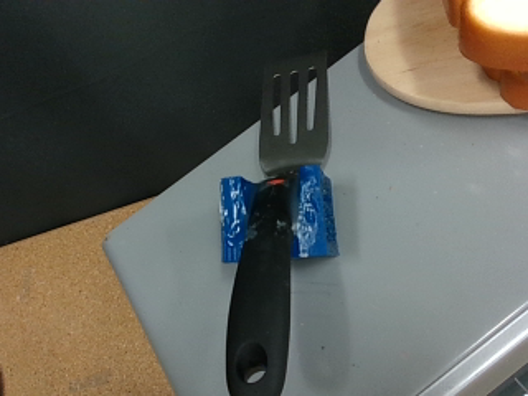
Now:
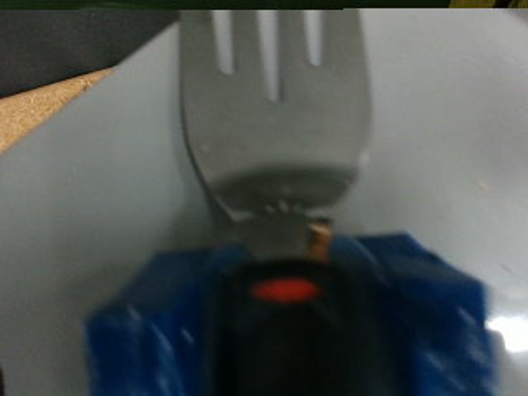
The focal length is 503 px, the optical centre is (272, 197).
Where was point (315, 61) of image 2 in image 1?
[310, 128]
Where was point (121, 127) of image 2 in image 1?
[237, 157]
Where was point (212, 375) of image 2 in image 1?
[254, 203]
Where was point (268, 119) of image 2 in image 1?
[289, 149]
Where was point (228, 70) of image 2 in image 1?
[277, 134]
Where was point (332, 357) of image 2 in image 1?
[286, 194]
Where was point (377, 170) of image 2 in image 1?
[331, 166]
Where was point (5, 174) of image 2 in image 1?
[195, 176]
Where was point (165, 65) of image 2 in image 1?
[254, 135]
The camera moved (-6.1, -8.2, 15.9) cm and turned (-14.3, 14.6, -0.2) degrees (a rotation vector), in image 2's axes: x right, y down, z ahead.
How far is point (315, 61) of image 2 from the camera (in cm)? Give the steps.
Match in image 1: (310, 128)
Lens distortion: small
Without the rotation = (310, 128) rotated by (14.3, -14.6, 0.2) degrees = (179, -10)
Disparity in x = 179 − 315 = -136 px
Pixels from centre = 179 − 272 = -93 px
Depth = (focal length × move right − pixels from centre × move ahead) / disparity = (503 × (-6.1) − (-93) × 15.9) / (-136) = (-3068.3 − (-1478.7)) / (-136) = -1589.6 / (-136) = 11.7 cm
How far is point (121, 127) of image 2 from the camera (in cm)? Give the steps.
Match in image 1: (237, 157)
Lens distortion: small
Without the rotation = (237, 157) rotated by (14.3, -14.6, 0.2) degrees = (97, 18)
Disparity in y = 18 − 127 = -109 px
Pixels from centre = 18 − 197 = -179 px
Depth = (focal length × move down − pixels from centre × move ahead) / disparity = (503 × (-8.2) − (-179) × 15.9) / (-109) = (-4124.6 − (-2846.1)) / (-109) = -1278.5 / (-109) = 11.7 cm
